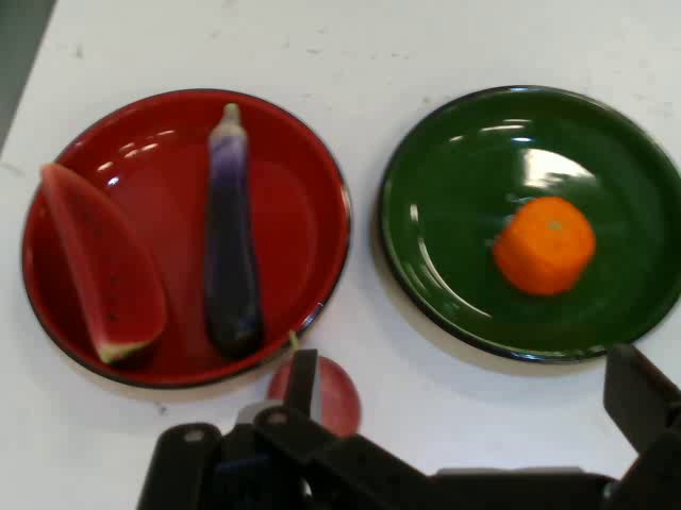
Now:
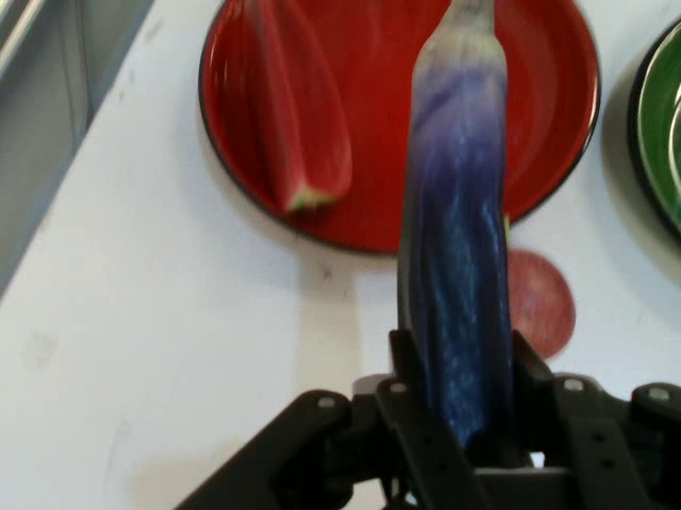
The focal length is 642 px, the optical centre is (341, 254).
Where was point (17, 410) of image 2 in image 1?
out of view
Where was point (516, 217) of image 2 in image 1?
[303, 328]
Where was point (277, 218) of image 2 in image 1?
[102, 371]
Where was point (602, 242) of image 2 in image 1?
[384, 329]
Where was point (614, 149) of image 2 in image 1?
[381, 250]
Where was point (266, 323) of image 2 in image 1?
[110, 466]
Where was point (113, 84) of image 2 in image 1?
out of view
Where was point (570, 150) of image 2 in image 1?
[336, 262]
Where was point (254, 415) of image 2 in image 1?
out of view
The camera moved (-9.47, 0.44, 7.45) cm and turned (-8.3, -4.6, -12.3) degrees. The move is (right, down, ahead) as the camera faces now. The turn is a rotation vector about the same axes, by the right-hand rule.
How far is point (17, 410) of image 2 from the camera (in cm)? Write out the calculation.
Same point in image 1: out of view, so can't triangulate
Depth ~ 38.3 cm
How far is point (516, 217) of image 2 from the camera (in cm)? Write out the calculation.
Same point in image 1: (303, 328)
Lens distortion: small
Without the rotation = (303, 328) rotated by (8.3, 4.6, 12.3) degrees = (349, 231)
Shift in x = 349 - 516 = -167 px
Pixels from centre = 349 - 341 = 8 px
Depth = (focal length * move right - pixels from centre * move ahead) / shift = (642 * (-9.47) - 8 * 7.45) / (-167) = (-6079.74 - 59.6) / (-167) = -6139.34 / (-167) = 36.8 cm
